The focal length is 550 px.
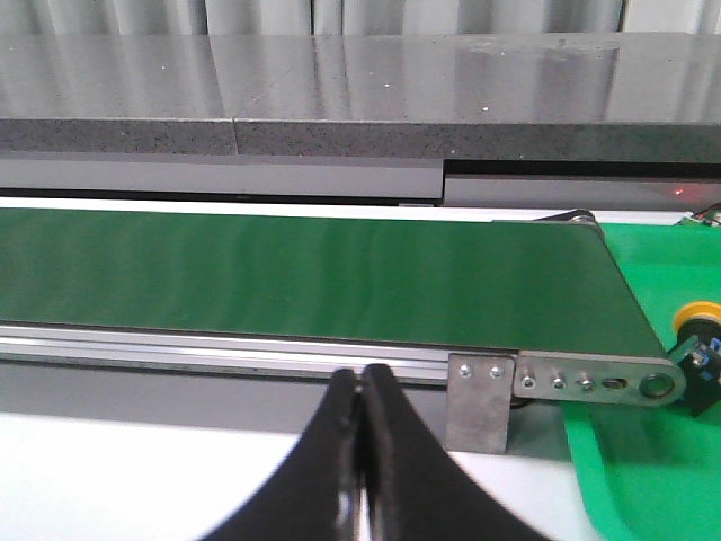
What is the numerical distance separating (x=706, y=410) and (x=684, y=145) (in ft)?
0.965

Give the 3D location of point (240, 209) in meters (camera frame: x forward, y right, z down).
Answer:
(0.616, -0.129, -0.054)

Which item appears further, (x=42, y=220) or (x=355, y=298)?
(x=42, y=220)

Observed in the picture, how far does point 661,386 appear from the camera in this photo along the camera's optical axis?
0.280 m

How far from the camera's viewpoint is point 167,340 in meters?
0.310

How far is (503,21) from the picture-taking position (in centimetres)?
108.0

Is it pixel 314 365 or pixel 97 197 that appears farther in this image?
pixel 97 197

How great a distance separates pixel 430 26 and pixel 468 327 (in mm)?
935

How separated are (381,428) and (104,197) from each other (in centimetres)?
63.3

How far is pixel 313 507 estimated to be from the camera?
0.220ft

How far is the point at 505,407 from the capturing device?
298 mm

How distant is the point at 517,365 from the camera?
0.935 ft

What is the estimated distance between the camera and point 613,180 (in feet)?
1.887

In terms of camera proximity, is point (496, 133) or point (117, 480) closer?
point (117, 480)

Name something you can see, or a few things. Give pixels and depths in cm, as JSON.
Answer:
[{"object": "green tray", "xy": [642, 472], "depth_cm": 30.0}]

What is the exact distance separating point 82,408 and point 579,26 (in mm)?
1075

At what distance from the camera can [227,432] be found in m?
0.336

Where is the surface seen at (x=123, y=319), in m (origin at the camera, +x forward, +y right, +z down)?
(0.318, -0.133, 0.035)
